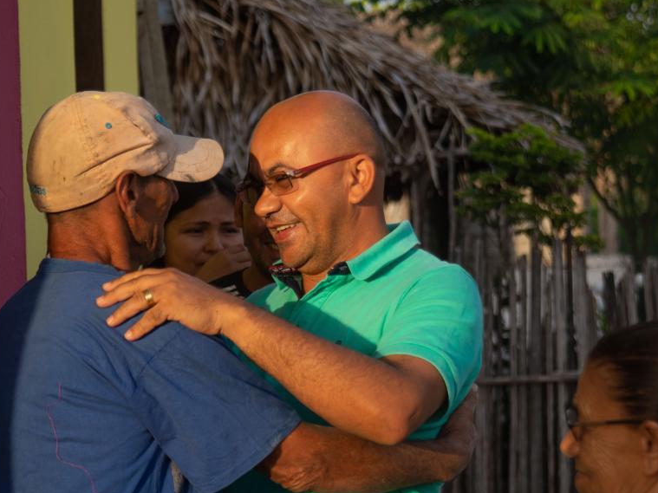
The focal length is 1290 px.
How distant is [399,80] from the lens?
972 centimetres

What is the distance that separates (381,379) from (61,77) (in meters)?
2.12

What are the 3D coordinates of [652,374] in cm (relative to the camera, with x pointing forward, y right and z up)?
(216, 54, -22)

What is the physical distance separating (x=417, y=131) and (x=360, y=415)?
8177 mm

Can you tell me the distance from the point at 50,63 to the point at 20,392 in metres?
1.82

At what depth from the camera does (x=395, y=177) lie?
12.0 metres

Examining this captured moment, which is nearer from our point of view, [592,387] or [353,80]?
[592,387]

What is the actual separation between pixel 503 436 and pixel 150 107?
215 inches

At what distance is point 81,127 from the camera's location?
221cm

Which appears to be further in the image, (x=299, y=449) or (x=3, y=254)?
(x=3, y=254)

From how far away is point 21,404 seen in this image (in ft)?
6.89

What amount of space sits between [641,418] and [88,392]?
35.9 inches

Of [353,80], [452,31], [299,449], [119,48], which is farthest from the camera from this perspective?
[452,31]

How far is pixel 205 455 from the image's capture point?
6.81 feet

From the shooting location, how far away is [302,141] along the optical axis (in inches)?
101

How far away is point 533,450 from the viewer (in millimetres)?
7316

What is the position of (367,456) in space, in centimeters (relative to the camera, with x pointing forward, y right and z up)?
(221, 7, -36)

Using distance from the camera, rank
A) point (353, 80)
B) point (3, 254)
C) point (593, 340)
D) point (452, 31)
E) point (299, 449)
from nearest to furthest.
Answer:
point (299, 449) → point (3, 254) → point (593, 340) → point (353, 80) → point (452, 31)

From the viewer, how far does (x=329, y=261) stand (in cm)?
260

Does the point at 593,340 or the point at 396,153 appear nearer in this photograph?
the point at 593,340

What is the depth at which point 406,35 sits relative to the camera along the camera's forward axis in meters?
21.3

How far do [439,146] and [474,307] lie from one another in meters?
8.79

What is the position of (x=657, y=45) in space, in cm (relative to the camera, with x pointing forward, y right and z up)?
(2079, 529, 324)
